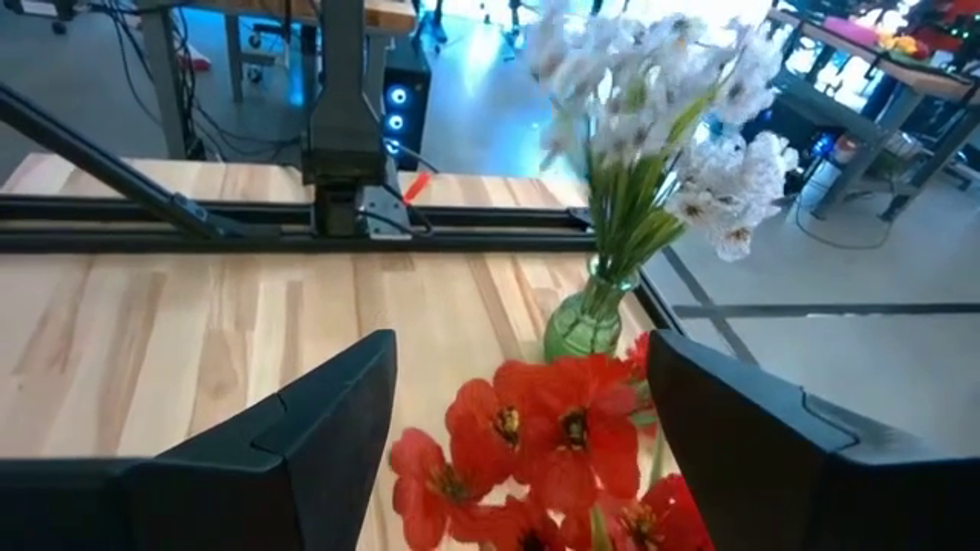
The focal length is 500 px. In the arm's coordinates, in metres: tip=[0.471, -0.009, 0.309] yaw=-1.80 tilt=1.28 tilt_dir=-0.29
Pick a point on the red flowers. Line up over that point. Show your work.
Red flowers: pixel (555, 449)
Where the gripper would land: (518, 404)
Offset right in the image ≈ 0.008 m
Offset up in the image ≈ -0.012 m
Image right, in the arm's axes = (cos(yaw), sin(yaw)) = (cos(-1.80), sin(-1.80)) = (-0.227, -0.974)
Image up, in the arm's axes = (-sin(yaw), cos(yaw)) = (0.974, -0.227)
Move = offset right × image right + offset up × image up = 0.008 × (-0.227, -0.974) + (-0.012) × (0.974, -0.227) = (-0.014, -0.005) m
Target = tip + move = (0.471, -0.009) + (-0.014, -0.005) = (0.457, -0.014) m
Distance to move = √((-0.014)² + (-0.005)²) = 0.015 m
Lined up already (within 0.02 m)? 0.015 < 0.02, so yes
